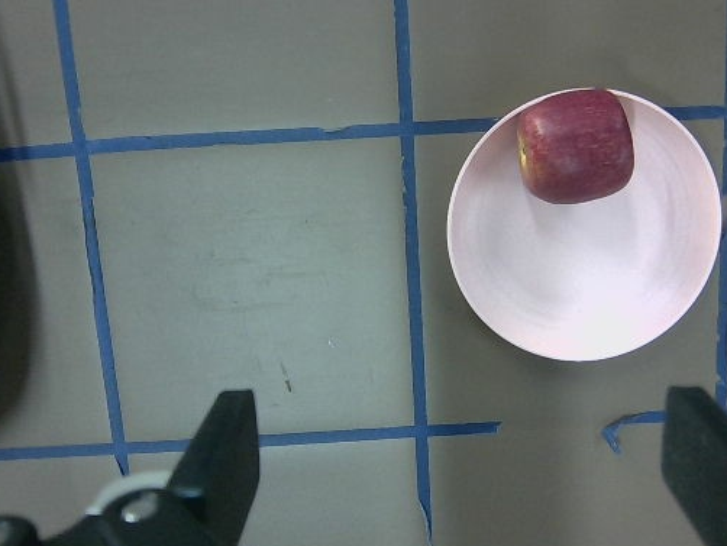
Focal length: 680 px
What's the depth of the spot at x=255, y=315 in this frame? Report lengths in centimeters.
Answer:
Around 52.9cm.
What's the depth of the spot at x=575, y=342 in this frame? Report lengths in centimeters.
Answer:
Around 50.2cm.
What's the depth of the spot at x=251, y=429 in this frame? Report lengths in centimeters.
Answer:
Around 14.3cm.
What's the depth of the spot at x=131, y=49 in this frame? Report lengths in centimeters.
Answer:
Around 49.1cm.
